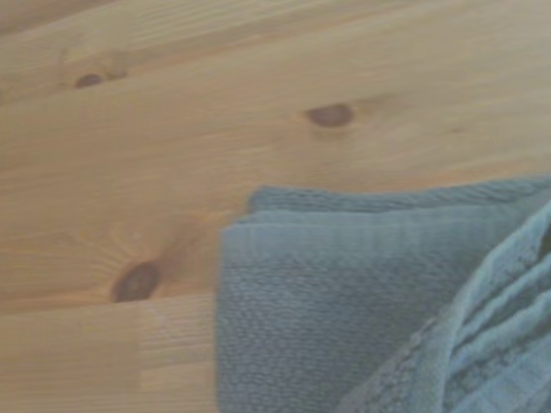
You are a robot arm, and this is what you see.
**What distance is the surface at [307, 240] from the camera at in inches? Number only.**
11.0

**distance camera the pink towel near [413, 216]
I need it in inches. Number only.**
pink towel not visible

**Check: the towel near [344, 322] nearer than 5.5 inches to camera? Answer yes or no.**
no

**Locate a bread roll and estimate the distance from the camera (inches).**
not in view

